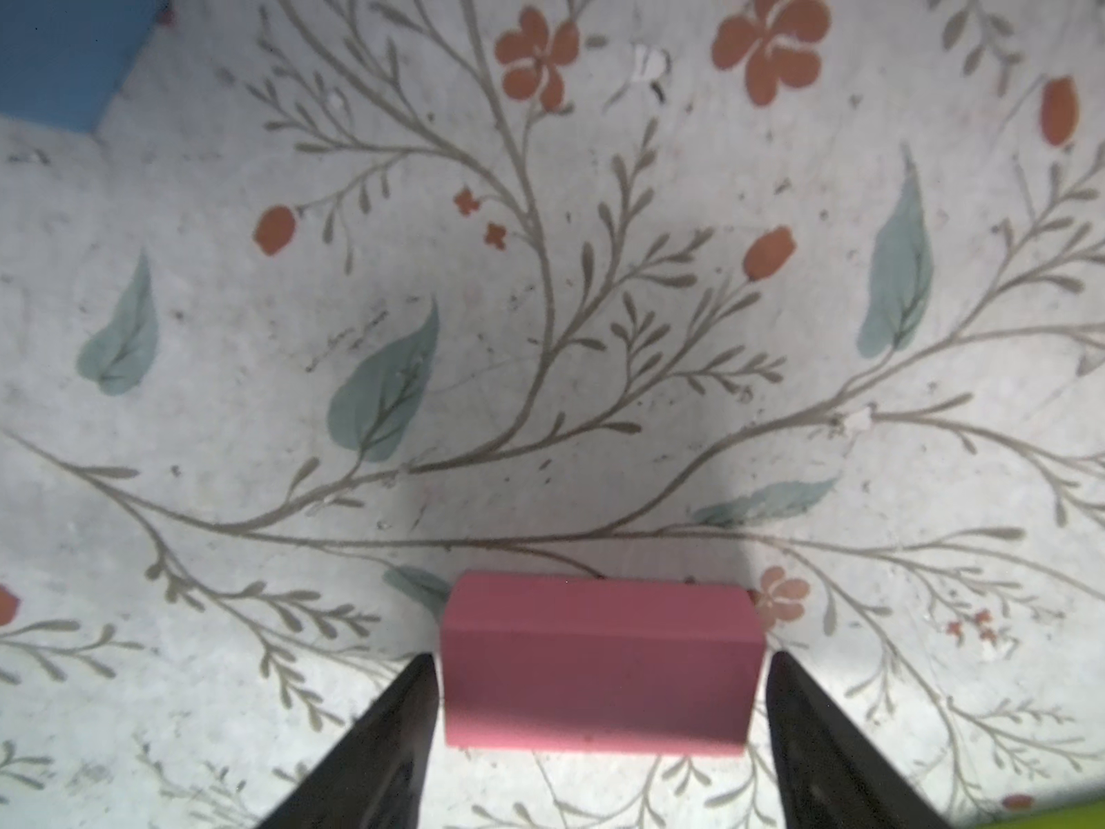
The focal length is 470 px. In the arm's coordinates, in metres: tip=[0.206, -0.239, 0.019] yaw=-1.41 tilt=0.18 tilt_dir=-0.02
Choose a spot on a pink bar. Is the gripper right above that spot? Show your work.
Pink bar: at (579, 663)
Spot straight below the gripper: (596, 684)
Offset right in the picture ≈ -0.003 m
Offset up in the picture ≈ 0.010 m
Picture right, in the arm's axes = (cos(yaw), sin(yaw)) = (cos(-1.41), sin(-1.41)) = (0.160, -0.987)
Picture up, in the arm's axes = (-sin(yaw), cos(yaw)) = (0.987, 0.160)
Move = offset right × picture right + offset up × picture up = -0.003 × (0.160, -0.987) + 0.010 × (0.987, 0.160) = (0.009, 0.005) m
Target = tip + move = (0.206, -0.239) + (0.009, 0.005) = (0.215, -0.234) m
Length of the move = √(0.009² + 0.005²) = 0.010 m
Lined up (within 0.02 m)? 0.010 < 0.02, so yes
